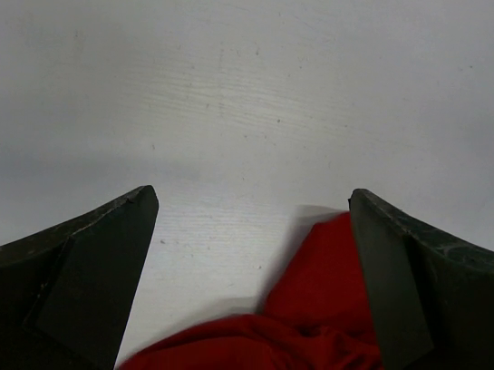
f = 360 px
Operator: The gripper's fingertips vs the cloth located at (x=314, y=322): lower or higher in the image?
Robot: Higher.
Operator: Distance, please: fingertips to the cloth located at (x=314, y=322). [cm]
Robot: 23.4 cm.
